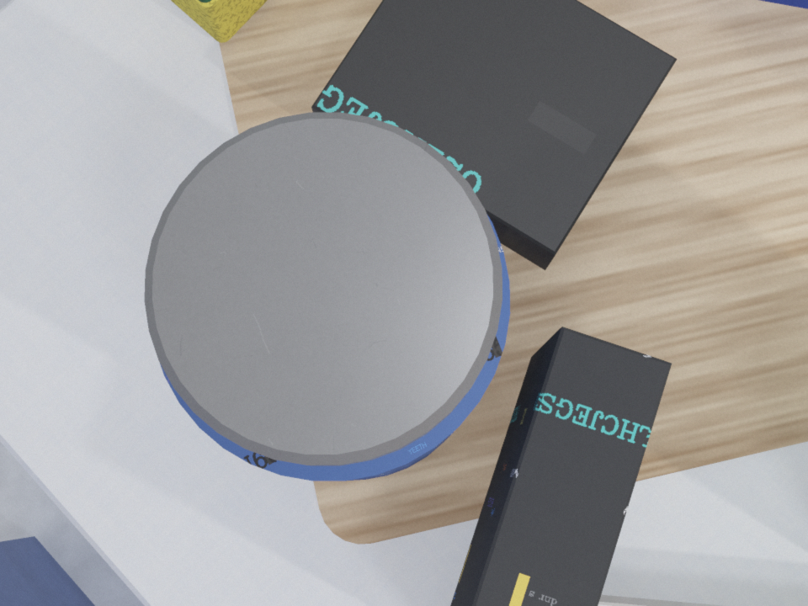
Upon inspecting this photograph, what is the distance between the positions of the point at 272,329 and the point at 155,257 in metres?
0.027

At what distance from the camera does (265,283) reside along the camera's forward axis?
0.222 metres

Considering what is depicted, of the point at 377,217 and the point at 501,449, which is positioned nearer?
the point at 377,217

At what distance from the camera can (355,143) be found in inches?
8.90

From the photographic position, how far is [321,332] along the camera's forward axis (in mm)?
220

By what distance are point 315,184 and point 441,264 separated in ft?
0.098

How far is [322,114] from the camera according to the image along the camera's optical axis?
22.8 cm

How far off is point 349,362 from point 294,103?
0.570 feet

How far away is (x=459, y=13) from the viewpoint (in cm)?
34.9

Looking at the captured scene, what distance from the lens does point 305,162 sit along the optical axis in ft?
0.740

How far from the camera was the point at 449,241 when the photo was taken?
223mm

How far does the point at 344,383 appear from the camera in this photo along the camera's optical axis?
0.718 feet

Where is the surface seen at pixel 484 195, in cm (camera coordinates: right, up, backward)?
(2.4, 3.2, -34.1)

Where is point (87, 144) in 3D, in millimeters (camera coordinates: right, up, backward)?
(-104, 52, -373)

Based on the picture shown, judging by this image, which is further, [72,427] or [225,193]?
[72,427]

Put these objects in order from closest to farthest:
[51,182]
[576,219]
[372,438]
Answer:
[372,438] → [576,219] → [51,182]

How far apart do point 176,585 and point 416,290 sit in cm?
17.4
